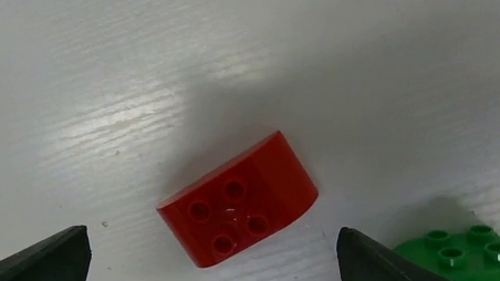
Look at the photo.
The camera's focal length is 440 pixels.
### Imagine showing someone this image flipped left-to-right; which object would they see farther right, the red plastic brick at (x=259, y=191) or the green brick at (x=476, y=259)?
the red plastic brick

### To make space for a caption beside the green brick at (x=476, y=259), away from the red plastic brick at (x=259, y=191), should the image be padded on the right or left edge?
right

